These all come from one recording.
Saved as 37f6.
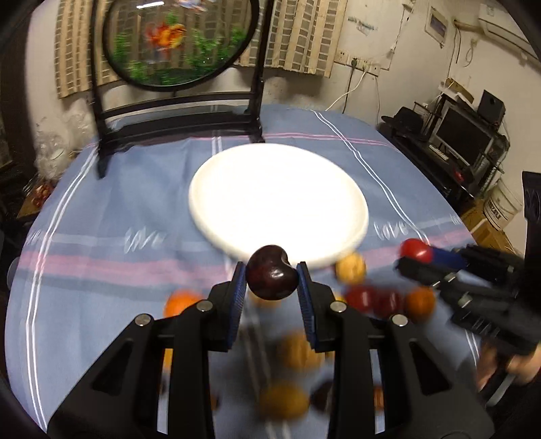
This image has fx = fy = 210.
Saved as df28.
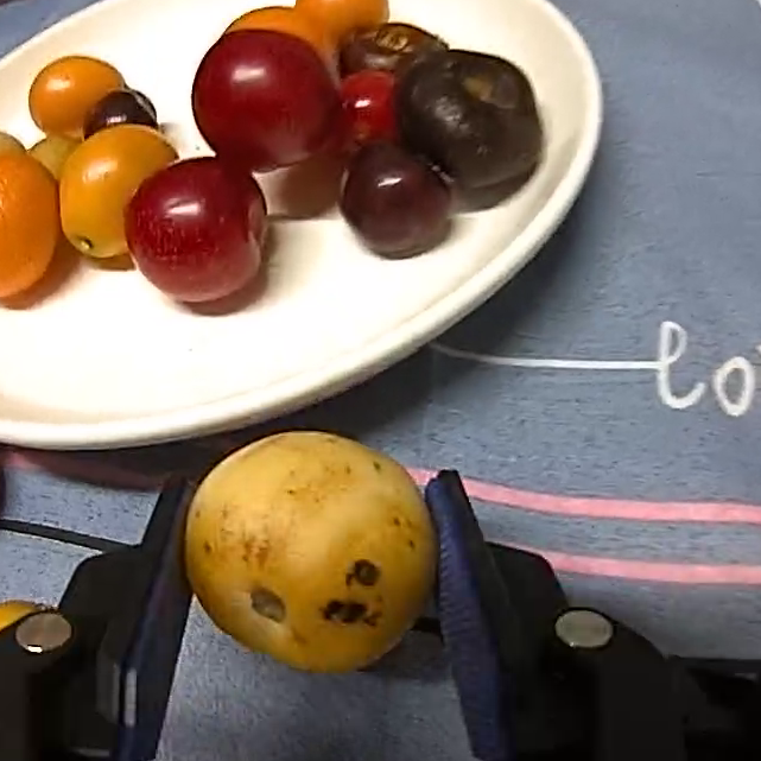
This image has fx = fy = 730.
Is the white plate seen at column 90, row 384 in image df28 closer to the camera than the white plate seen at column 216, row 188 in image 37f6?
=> yes
